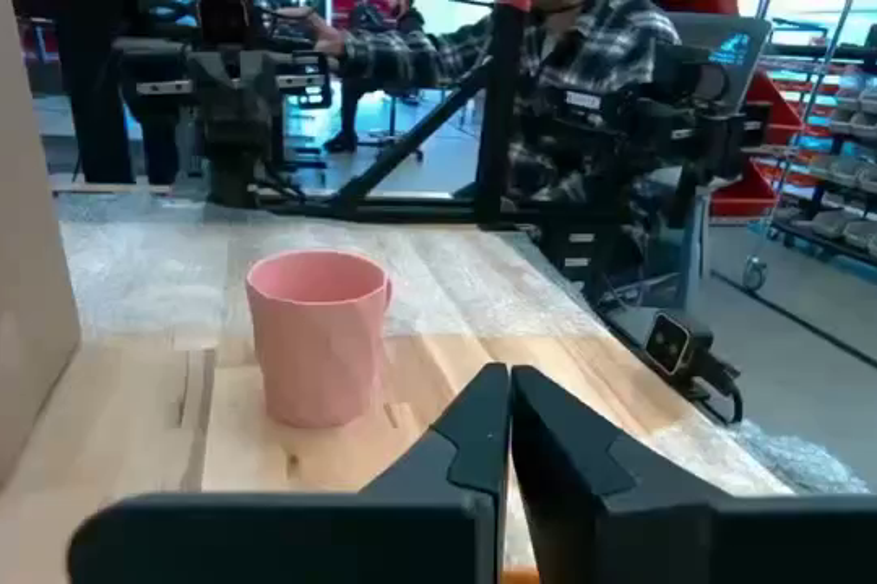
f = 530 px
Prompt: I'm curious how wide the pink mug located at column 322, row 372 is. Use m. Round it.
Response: Roughly 0.08 m.

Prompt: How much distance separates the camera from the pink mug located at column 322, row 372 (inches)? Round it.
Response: The camera is 13 in from the pink mug located at column 322, row 372.

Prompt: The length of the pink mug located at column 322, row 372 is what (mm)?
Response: Approximately 118 mm.

